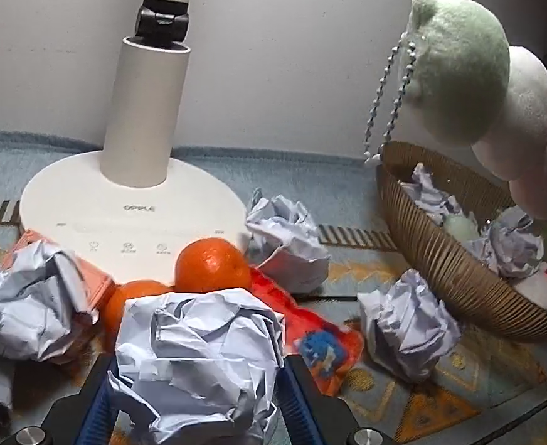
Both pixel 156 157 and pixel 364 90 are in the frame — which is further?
pixel 364 90

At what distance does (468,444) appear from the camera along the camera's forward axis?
0.610ft

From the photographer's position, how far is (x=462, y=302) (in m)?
0.25

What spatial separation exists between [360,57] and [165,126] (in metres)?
0.21

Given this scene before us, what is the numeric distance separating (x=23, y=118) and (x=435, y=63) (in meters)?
0.31

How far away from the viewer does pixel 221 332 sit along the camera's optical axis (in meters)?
0.10

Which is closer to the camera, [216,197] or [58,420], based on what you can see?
[58,420]

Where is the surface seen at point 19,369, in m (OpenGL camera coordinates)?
(-0.109, -0.063, -0.132)

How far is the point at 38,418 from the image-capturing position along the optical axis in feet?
0.39

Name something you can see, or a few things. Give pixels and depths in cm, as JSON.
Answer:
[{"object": "paper balls", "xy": [199, 373], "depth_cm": 8.2}]

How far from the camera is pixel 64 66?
0.850 ft

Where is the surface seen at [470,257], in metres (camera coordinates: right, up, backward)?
(0.129, -0.019, -0.226)

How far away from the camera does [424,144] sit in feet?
1.40

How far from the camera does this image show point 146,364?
0.08 metres

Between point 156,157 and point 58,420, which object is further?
point 156,157

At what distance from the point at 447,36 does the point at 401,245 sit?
22.0 cm

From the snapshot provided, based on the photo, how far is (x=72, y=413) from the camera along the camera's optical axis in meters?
0.07

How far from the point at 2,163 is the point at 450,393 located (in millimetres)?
374
